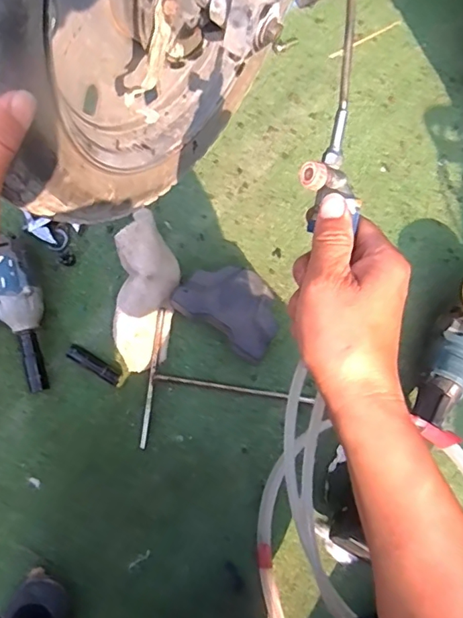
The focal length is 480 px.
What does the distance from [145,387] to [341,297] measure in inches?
16.46

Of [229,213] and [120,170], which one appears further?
[229,213]

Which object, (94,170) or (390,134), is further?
(390,134)

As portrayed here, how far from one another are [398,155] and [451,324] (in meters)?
0.269

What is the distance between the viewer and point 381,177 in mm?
704

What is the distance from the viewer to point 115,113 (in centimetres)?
46.3

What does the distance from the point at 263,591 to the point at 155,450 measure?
218 mm

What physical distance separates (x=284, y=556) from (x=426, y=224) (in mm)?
491

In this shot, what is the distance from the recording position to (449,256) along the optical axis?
68.3cm

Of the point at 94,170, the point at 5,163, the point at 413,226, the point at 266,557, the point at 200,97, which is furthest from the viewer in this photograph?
the point at 413,226

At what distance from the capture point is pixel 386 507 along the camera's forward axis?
0.277 m

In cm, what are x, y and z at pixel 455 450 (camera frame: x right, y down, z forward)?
(25.1, 15.8, 54.3)

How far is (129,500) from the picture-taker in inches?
24.35

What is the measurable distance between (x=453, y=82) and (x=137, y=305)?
58.1cm

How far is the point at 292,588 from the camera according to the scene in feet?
1.981

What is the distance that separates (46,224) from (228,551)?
0.501 m

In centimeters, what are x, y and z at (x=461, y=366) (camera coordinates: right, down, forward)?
(27.5, 6.8, 57.9)

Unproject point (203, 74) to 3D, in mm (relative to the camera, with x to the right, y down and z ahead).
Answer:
(-31, -259, 537)

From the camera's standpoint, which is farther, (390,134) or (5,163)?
(390,134)

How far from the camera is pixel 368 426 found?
0.937ft

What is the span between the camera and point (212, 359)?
2.150ft

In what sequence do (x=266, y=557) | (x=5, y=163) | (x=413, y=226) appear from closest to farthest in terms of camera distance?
(x=5, y=163)
(x=266, y=557)
(x=413, y=226)

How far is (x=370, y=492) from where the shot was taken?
0.934ft
